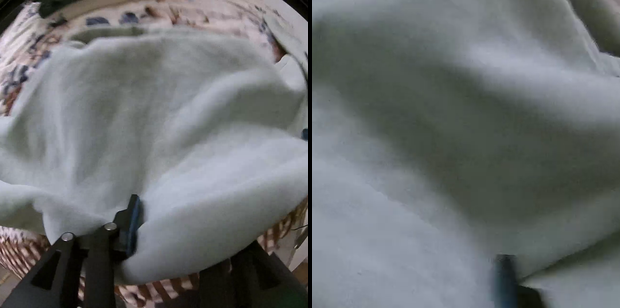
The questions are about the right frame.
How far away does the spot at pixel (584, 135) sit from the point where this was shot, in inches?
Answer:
Roughly 3.6 in from the viewpoint.
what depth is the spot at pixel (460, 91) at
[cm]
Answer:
Depth: 9.1 cm.
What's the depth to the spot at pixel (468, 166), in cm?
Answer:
Around 9.9 cm.
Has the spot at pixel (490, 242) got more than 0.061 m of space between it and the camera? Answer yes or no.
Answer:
Yes
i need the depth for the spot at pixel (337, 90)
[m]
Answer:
Maybe 0.090 m.
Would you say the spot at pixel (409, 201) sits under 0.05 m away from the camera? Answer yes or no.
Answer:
No
